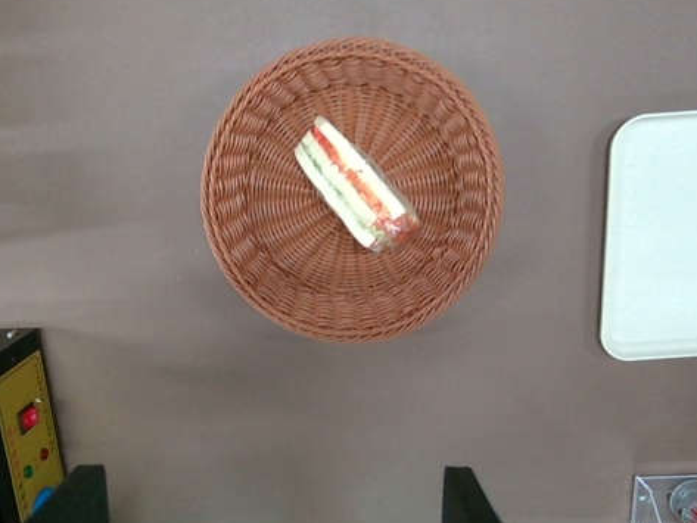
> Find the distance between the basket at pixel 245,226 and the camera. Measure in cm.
59.6
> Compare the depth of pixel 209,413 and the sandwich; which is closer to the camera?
sandwich
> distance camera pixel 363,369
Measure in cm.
65.3
